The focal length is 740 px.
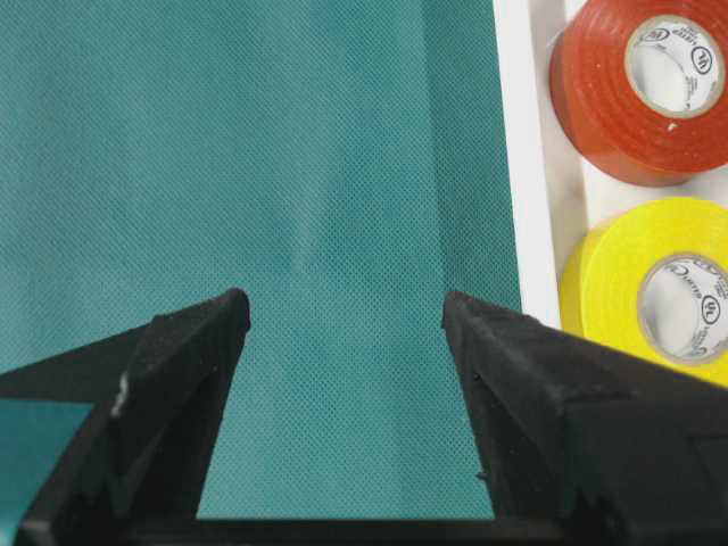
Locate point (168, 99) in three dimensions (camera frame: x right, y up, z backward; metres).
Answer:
(-0.061, 0.060, -0.239)

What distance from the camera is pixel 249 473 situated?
22.8 cm

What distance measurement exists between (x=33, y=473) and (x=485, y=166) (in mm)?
200

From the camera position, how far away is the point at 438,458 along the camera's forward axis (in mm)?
237

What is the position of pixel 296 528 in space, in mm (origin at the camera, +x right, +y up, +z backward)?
(-7, -26, -79)

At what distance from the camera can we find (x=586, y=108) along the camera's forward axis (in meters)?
0.24

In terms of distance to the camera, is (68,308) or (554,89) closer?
(68,308)

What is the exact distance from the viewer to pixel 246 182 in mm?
239

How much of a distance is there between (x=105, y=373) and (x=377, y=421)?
147mm

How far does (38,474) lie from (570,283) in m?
0.19

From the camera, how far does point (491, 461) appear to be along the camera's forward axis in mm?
127

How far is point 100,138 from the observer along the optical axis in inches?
9.20

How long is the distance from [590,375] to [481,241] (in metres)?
0.15

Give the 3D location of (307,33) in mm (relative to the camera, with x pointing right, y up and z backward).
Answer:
(-17, 84, -249)

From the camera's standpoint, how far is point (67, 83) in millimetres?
234

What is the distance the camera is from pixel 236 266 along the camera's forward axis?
0.24 m

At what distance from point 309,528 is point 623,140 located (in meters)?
0.20

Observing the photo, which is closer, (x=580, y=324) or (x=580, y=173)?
(x=580, y=324)

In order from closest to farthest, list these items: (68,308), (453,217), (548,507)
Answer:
(548,507) < (68,308) < (453,217)

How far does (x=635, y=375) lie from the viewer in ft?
0.32

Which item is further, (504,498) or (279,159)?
(279,159)

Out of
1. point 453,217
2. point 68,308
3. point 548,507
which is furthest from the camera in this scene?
point 453,217

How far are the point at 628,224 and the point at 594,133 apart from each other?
0.107 feet
